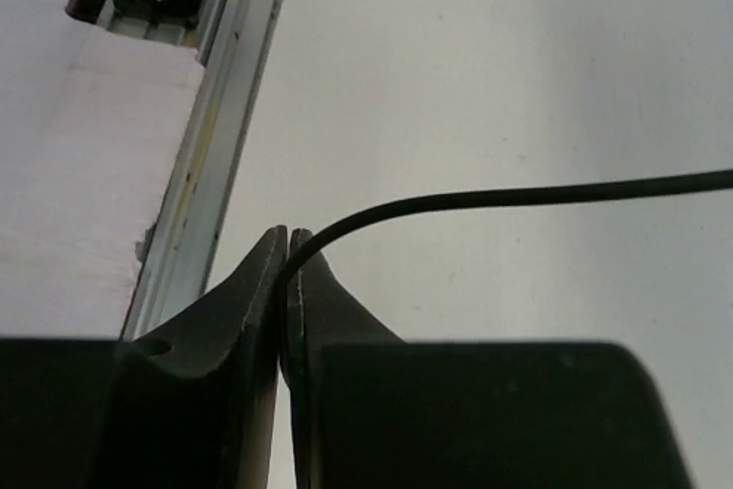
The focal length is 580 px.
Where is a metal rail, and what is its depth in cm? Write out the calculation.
Pixel: (224, 97)
Edge pixels: (205, 70), (257, 85)
Apparent size = √((257 − 205)² + (85 − 70)²) = 54 px
Real size ≈ 4.3 cm
Depth = focal length × real size ÷ apparent size = 580 × 4.3 ÷ 54 = 46.2 cm
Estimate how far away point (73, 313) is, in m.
0.351
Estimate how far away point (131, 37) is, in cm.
45.6
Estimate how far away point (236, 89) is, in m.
0.446
